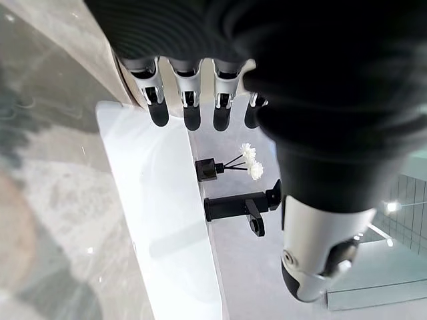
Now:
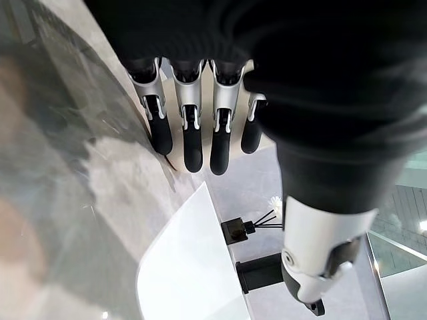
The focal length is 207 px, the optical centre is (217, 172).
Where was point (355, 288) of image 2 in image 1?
hidden
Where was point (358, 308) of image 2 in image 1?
hidden
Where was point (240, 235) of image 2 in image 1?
[210, 173]
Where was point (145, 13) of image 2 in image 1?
on the gripper
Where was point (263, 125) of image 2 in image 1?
on the gripper
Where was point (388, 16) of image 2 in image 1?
on the gripper
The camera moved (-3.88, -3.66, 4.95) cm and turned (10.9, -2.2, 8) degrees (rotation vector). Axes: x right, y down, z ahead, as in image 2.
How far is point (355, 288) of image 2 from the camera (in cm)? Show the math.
Match in image 1: hidden, so can't triangulate
Estimated depth ≈ 50.8 cm
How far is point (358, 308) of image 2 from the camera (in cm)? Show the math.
Match in image 1: hidden, so can't triangulate
Estimated depth ≈ 50.8 cm
